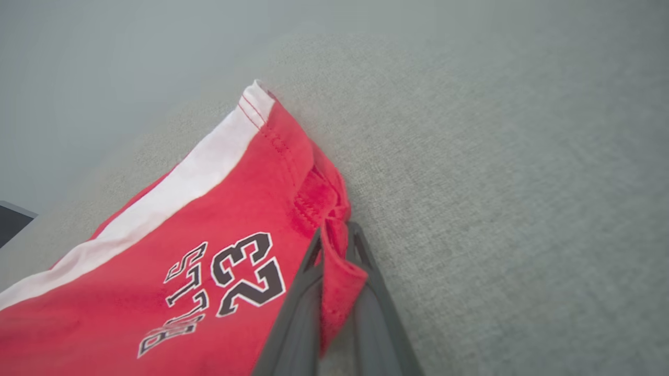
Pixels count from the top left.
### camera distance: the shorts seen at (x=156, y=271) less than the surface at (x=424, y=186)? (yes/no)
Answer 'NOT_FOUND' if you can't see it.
No.

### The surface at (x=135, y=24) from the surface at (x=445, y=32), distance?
55 cm.

